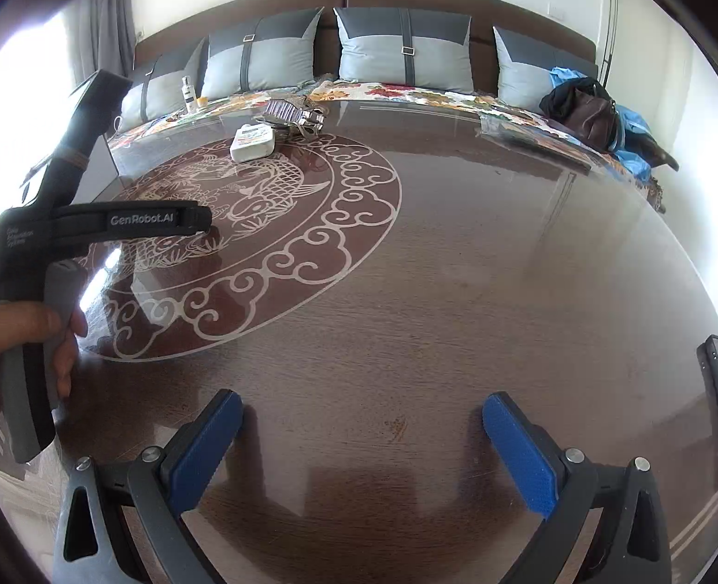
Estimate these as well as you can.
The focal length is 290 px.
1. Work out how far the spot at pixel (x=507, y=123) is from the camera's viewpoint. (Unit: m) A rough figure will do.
0.36 meters.
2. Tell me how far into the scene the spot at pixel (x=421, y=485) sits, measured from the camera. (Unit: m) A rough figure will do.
0.09 meters.
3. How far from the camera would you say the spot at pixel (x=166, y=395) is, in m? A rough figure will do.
0.11 meters.
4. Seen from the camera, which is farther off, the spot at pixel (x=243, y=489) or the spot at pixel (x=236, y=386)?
The spot at pixel (x=236, y=386).
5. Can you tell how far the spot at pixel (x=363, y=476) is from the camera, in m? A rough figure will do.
0.09 meters.
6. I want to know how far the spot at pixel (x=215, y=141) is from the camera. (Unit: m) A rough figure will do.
0.33 meters.
